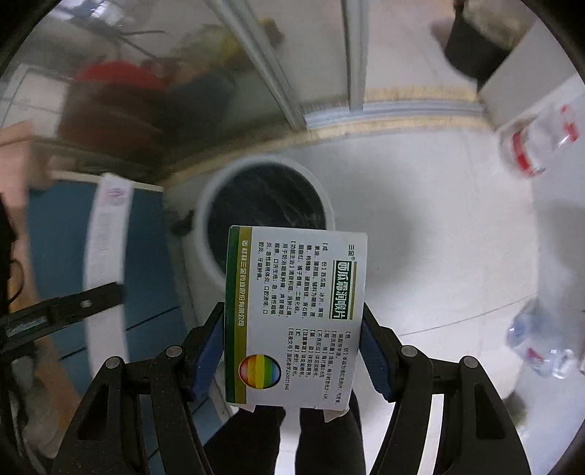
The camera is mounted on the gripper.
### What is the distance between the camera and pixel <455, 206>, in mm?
527 mm

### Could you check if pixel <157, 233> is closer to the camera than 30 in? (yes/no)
yes

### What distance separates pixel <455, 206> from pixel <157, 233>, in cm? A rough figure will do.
87 cm

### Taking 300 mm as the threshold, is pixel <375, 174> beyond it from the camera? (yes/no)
yes

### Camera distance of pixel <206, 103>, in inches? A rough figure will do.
16 in

